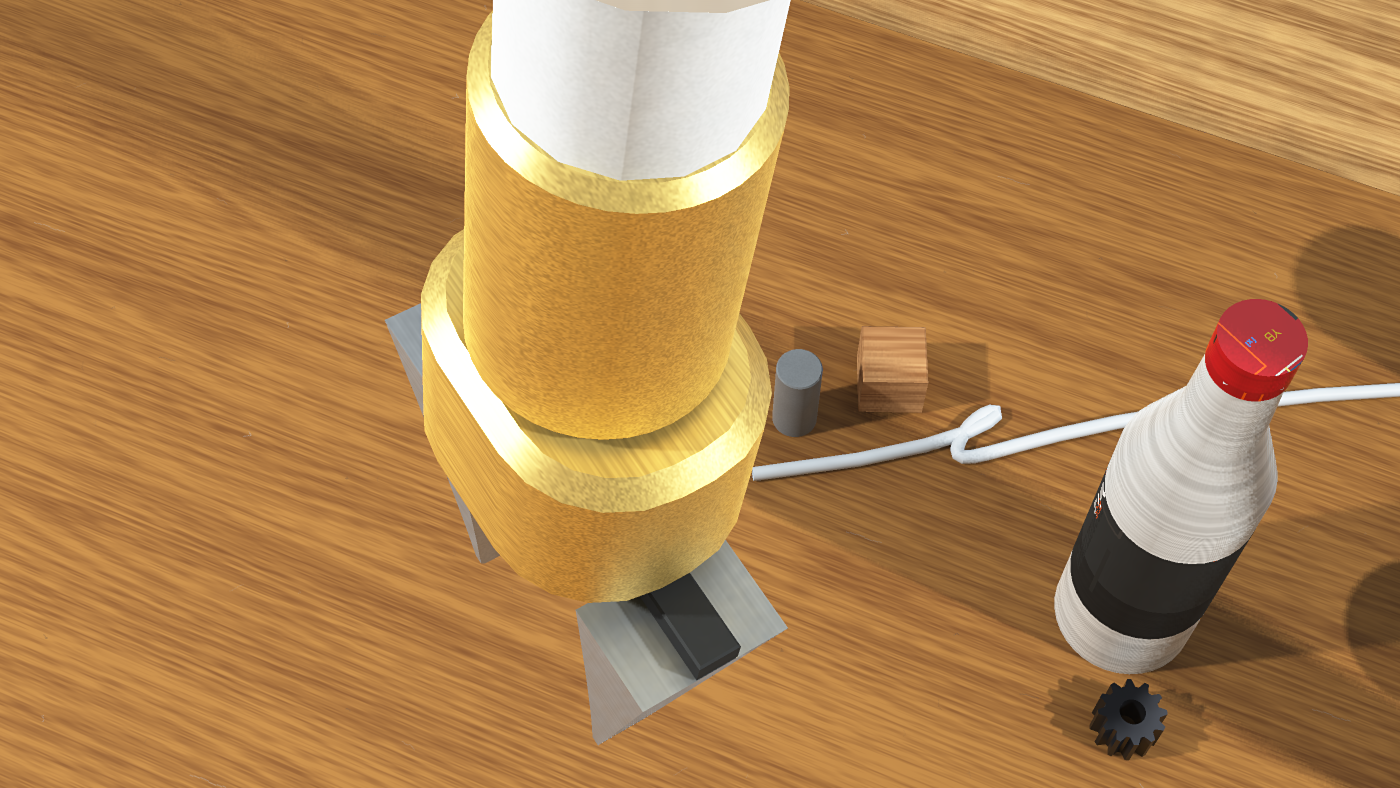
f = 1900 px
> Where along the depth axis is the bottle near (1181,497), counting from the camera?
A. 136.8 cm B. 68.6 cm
B
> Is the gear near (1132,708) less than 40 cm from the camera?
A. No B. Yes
A
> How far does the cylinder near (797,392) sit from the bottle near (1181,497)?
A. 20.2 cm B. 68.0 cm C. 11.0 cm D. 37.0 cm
A
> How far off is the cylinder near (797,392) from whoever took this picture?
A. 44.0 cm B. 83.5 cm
B
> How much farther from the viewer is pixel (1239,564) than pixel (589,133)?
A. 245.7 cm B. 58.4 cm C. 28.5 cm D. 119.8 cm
B
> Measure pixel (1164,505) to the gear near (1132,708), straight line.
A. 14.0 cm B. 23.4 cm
A
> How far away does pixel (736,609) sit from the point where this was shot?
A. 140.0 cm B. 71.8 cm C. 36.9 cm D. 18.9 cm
C
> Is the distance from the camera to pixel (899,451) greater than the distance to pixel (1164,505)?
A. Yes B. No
A
